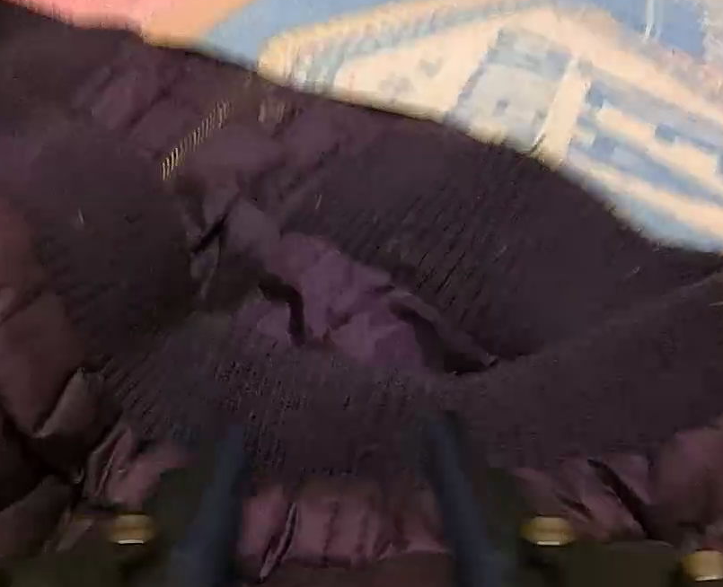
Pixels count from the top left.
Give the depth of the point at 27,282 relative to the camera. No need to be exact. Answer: 12 centimetres
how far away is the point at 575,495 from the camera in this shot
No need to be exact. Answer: 11 centimetres
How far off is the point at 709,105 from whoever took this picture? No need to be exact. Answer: 27 centimetres
